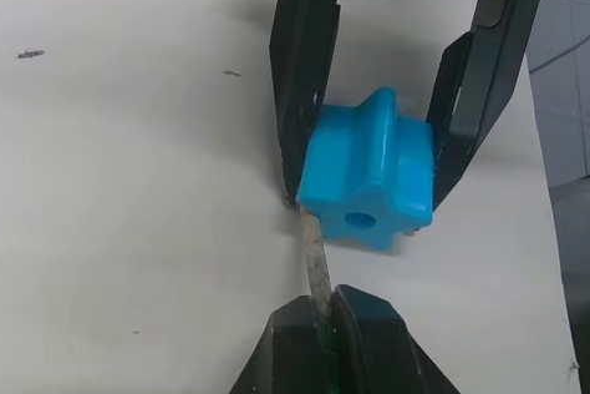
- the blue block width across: 3.2 cm
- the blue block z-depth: 11.2 cm
